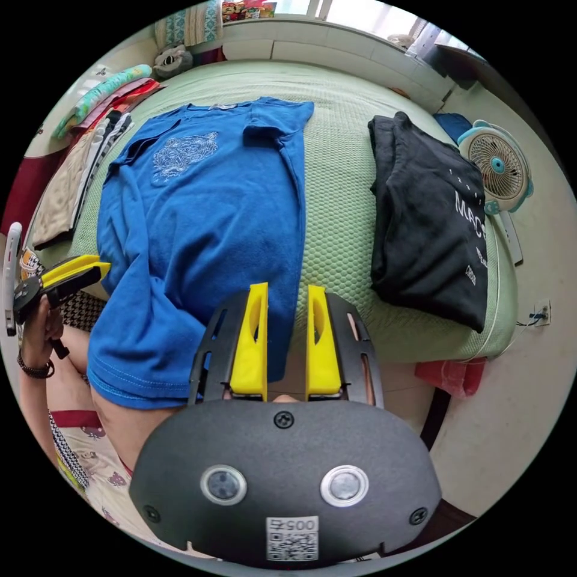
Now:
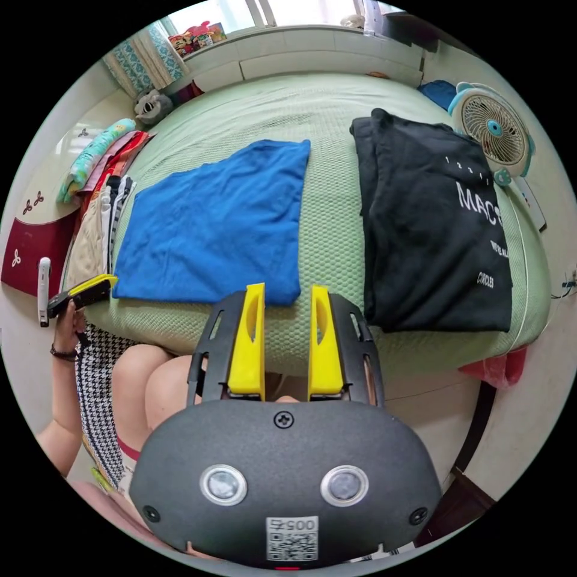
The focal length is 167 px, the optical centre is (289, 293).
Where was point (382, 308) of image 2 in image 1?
[393, 267]
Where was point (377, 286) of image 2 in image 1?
[388, 248]
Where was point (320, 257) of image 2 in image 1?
[324, 219]
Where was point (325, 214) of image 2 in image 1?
[333, 183]
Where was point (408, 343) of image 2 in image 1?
[396, 322]
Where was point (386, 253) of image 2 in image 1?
[397, 221]
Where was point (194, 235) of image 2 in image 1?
[187, 174]
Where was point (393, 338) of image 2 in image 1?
[385, 313]
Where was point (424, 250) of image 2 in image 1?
[426, 231]
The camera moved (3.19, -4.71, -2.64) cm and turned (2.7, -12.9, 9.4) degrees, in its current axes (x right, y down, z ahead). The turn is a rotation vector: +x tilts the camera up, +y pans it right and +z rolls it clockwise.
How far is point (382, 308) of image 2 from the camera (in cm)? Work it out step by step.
Match in image 1: (393, 267)
Lens distortion: too large to triangulate
Depth by eye ≈ 14.0 cm
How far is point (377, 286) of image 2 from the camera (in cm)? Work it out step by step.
Match in image 1: (388, 248)
Lens distortion: too large to triangulate
Depth by eye ≈ 14.5 cm
